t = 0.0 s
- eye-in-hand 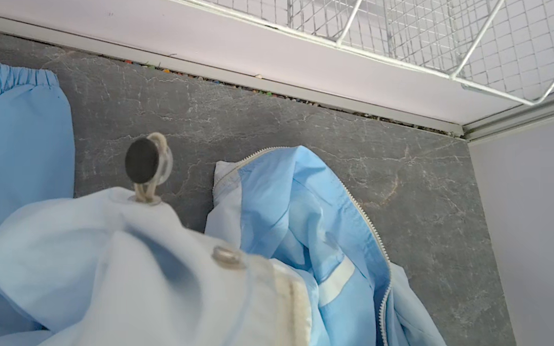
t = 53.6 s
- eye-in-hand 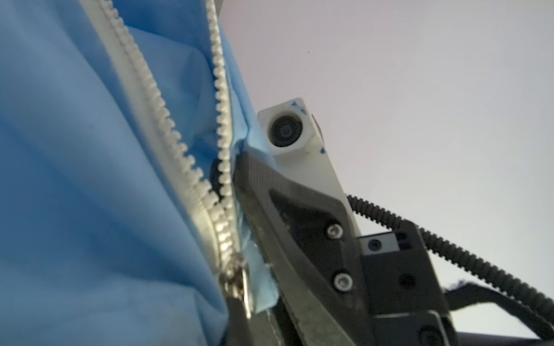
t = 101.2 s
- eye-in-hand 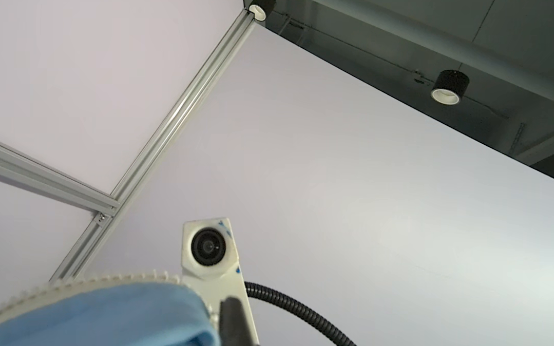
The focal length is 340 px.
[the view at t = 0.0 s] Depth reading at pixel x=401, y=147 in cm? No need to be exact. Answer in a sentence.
From where the picture was taken, pixel x=401, y=147 is about 72 cm away.
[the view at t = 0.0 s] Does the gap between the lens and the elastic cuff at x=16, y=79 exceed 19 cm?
Yes.
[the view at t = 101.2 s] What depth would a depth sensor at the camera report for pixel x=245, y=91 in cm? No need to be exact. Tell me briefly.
The z-distance from the camera to pixel x=245, y=91 is 81 cm.
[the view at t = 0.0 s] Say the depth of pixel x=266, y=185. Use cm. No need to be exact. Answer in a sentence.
The distance between the camera and pixel x=266, y=185 comes out to 47 cm.
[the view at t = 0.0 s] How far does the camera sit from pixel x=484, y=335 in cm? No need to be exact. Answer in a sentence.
Seen from the camera, pixel x=484, y=335 lies at a depth of 71 cm.
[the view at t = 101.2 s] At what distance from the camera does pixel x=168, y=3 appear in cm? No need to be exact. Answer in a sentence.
The distance between the camera and pixel x=168, y=3 comes out to 55 cm.
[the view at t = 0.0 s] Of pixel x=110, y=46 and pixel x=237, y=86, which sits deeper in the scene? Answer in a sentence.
Between pixel x=110, y=46 and pixel x=237, y=86, the more distant from the lens is pixel x=237, y=86.
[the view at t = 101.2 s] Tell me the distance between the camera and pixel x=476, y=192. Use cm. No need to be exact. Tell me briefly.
Pixel x=476, y=192 is at a depth of 80 cm.
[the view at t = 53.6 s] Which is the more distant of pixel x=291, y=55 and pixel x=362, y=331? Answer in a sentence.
Of pixel x=291, y=55 and pixel x=362, y=331, the more distant from the viewpoint is pixel x=291, y=55.
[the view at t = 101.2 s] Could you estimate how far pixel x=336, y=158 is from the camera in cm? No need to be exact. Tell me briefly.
The distance from the camera to pixel x=336, y=158 is 79 cm.
